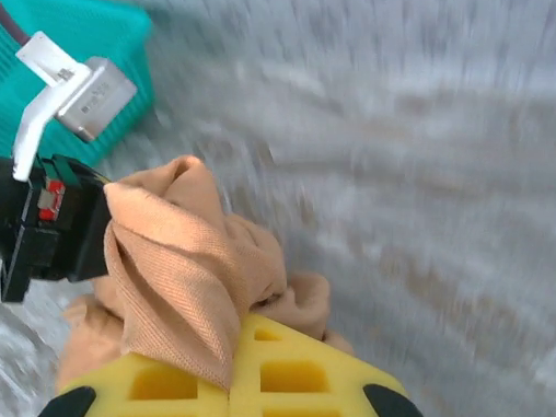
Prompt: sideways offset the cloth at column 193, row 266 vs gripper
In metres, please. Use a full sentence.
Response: In the left-right direction, the cloth at column 193, row 266 is displaced from the claw by 0.007 meters to the left.

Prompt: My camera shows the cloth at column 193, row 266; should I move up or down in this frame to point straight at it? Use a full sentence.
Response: In image space, the end effector points at the cloth at column 193, row 266 after moving up.

